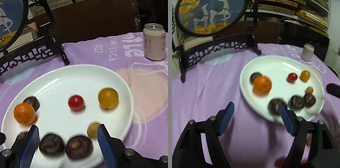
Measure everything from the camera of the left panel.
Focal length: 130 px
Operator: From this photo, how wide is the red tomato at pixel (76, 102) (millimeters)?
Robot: Around 30 mm across.
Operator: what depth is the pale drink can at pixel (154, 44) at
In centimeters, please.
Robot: Looks like 25.3 cm.
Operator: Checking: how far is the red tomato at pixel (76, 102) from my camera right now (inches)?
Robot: 9.2 in from the camera.
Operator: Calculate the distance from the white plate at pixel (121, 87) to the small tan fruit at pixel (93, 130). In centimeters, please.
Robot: It comes to 9.7 cm.
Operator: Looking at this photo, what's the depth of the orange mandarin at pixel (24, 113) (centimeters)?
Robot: Close to 23.6 cm.
